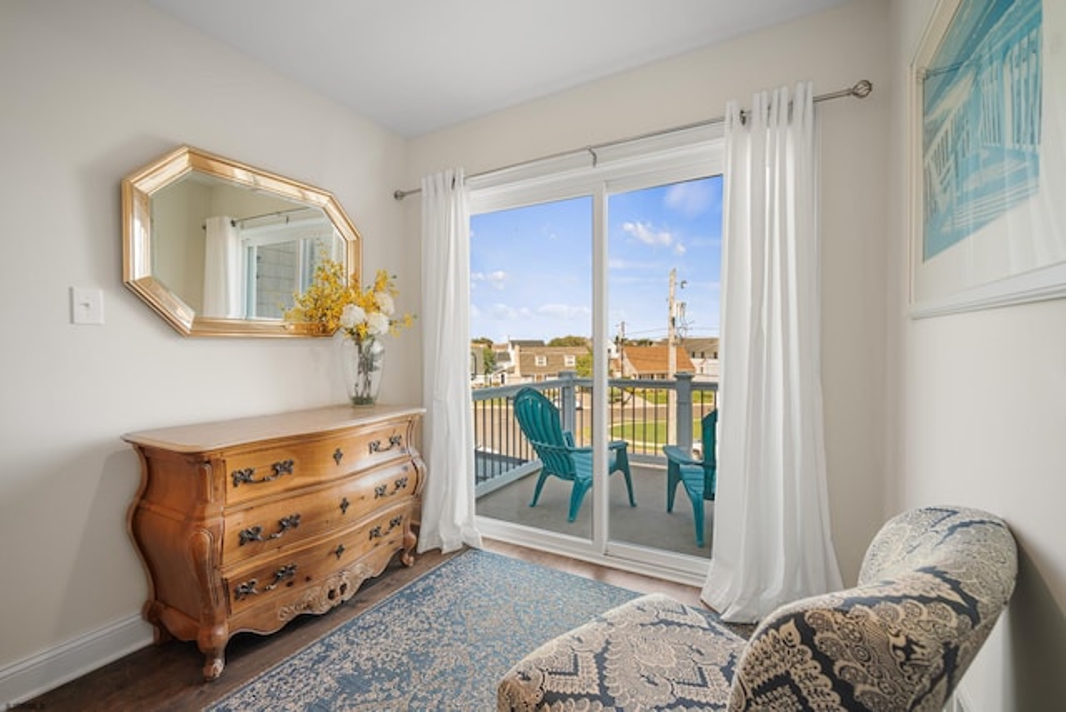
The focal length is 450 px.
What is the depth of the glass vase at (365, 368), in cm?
252.1
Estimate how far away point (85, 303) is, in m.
1.69
